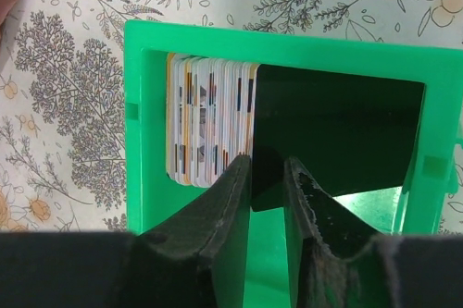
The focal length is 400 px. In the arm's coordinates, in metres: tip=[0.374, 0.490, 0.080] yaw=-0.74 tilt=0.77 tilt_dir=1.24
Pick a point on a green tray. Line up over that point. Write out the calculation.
Green tray: at (431, 178)
Where the gripper would land: (268, 163)
Offset right in the image ~ 0.057 m
Offset up in the image ~ 0.002 m
Image right, in the arm's axes = (cos(yaw), sin(yaw)) = (cos(-0.74), sin(-0.74)) = (0.738, -0.674)
Image up, in the arm's axes = (-sin(yaw), cos(yaw)) = (0.674, 0.738)
Move = offset right * image right + offset up * image up = 0.057 * (0.738, -0.674) + 0.002 * (0.674, 0.738) = (0.043, -0.037) m
New position = tip + move = (0.374, 0.490) + (0.043, -0.037) = (0.417, 0.453) m
Distance to move = sqrt(0.043**2 + (-0.037)**2) = 0.057 m
Lined up to begin with (within 0.02 m)? 0.057 >= 0.02, so no
